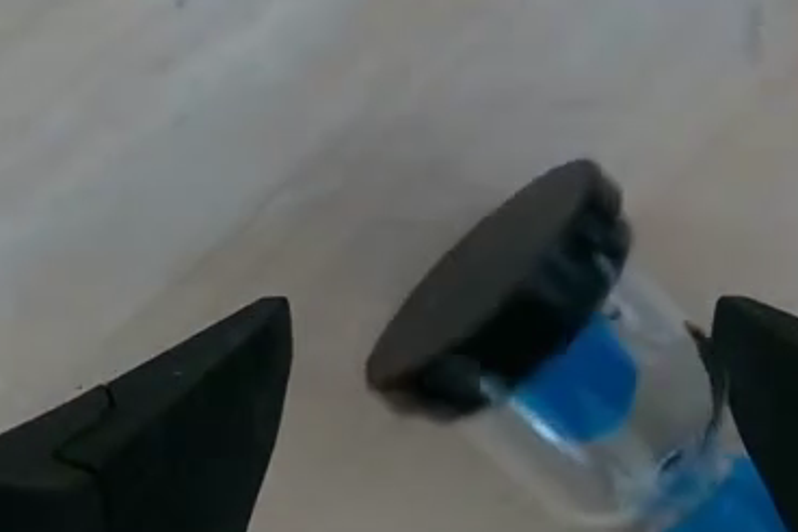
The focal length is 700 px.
Q: What is the fingertip distance to the black top cap located at (x=511, y=290)?
A. 44mm B. 23mm
A: B. 23mm
